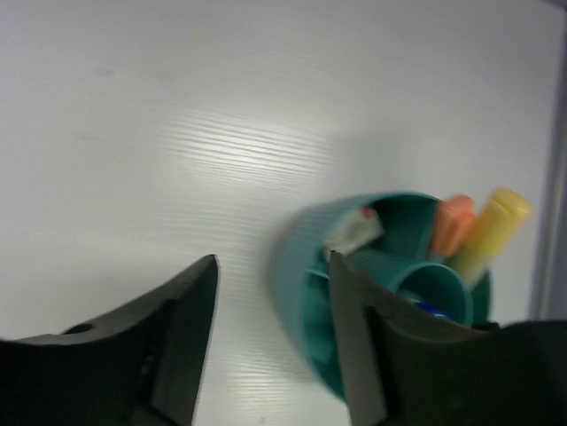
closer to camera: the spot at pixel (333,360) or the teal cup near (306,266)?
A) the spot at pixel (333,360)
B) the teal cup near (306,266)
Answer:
B)
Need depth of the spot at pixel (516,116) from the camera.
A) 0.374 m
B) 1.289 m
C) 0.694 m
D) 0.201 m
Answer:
A)
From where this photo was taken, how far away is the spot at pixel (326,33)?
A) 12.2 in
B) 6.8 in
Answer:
A)
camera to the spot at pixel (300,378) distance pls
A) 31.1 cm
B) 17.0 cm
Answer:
A)
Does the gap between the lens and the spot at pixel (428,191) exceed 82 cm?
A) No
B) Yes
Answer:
A)
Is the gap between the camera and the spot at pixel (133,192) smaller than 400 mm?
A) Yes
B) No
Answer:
A)
